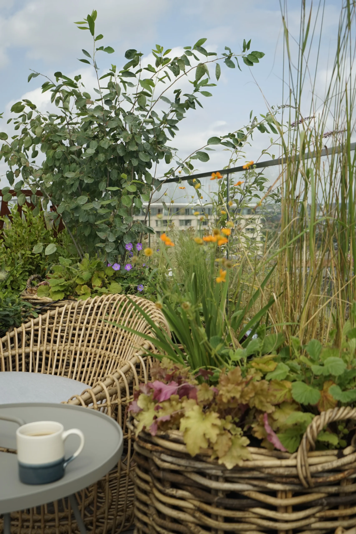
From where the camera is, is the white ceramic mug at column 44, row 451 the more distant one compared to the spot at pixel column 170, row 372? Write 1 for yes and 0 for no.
0
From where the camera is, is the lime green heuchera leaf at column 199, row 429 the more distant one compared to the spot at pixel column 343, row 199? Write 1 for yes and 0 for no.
0
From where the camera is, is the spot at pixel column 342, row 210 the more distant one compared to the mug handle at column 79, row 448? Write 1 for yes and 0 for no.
1
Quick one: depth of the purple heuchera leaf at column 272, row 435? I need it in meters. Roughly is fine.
That's 1.06 meters.
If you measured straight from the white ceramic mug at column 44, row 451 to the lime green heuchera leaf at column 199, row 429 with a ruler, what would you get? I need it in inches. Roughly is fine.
That's roughly 10 inches.
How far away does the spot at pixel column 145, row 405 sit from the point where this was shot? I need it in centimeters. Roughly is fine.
Roughly 115 centimeters from the viewpoint.
